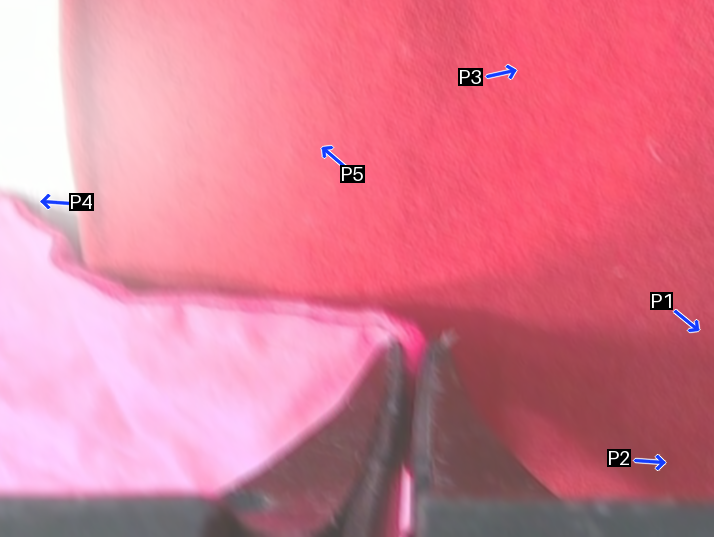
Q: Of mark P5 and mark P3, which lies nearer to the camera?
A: mark P3
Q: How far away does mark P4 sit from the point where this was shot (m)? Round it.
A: 0.26
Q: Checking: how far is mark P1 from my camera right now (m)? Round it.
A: 0.12
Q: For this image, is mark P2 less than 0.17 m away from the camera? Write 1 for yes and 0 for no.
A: 1
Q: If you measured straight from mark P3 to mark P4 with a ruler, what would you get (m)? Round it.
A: 0.19
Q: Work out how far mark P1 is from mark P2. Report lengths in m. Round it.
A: 0.03
